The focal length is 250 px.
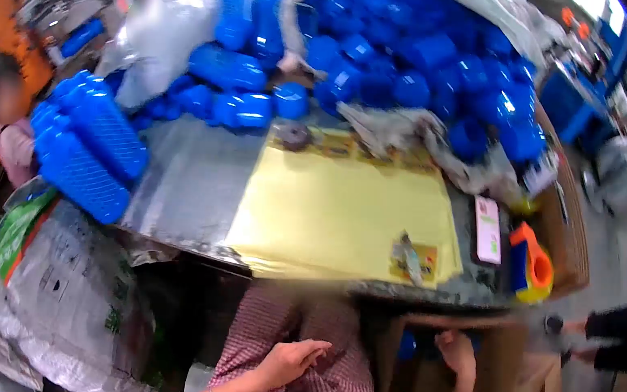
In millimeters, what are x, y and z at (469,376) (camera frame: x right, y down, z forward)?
(309, 335, 312)

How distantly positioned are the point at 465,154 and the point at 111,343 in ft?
3.802

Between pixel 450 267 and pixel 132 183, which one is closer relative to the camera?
pixel 450 267

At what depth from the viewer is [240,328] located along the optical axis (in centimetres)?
48.3

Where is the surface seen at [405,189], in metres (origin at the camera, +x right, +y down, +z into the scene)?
(0.210, -0.016, 0.541)

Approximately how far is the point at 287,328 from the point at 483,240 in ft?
1.574

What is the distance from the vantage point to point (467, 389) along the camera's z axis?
0.961 ft

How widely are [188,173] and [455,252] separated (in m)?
0.642

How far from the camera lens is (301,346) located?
363mm

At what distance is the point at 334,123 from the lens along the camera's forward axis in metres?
0.631

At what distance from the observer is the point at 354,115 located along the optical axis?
0.515 m

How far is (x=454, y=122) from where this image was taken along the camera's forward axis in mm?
542

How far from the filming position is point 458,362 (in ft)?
1.187

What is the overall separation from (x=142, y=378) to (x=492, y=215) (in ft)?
4.353

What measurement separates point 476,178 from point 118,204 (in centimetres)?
90.3

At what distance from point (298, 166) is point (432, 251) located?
1.139 ft

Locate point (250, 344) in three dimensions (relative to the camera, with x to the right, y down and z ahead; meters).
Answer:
(-0.128, 0.312, 0.446)

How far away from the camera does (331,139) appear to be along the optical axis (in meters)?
0.612

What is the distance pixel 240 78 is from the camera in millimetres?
619
